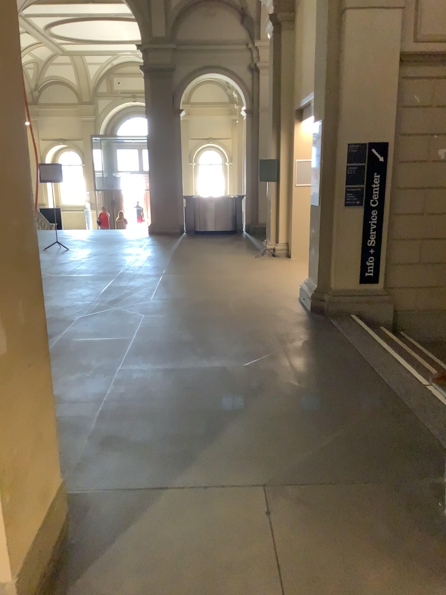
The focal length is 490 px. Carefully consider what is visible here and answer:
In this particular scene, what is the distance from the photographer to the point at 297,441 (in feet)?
9.43

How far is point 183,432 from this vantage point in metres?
3.00

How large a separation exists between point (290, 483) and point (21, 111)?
6.74 feet

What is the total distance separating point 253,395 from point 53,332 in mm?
2354

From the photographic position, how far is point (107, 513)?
2.28m

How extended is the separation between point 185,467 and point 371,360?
2.09m

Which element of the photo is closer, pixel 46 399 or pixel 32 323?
pixel 32 323

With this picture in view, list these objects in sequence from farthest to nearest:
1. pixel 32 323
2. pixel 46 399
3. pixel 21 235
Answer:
pixel 46 399 > pixel 32 323 > pixel 21 235

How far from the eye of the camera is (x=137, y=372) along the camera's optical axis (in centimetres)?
392

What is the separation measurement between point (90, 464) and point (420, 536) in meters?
1.65

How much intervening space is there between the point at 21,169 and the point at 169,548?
5.27 ft

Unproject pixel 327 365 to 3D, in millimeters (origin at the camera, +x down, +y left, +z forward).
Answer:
(600, -856, 4012)

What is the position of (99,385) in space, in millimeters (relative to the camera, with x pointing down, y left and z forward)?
(702, 905, 3662)

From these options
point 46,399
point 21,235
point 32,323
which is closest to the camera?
point 21,235

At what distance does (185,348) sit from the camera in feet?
14.5

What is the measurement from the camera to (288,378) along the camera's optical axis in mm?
3748

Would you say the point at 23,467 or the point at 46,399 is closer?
the point at 23,467

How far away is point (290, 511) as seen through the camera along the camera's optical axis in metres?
2.29

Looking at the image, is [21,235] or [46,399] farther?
[46,399]

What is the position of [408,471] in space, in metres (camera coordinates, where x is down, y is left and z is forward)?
(0.94, -0.97, 2.58)

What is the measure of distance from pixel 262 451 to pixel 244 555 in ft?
2.60

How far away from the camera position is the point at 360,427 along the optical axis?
119 inches

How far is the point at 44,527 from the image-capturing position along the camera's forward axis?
75.4 inches
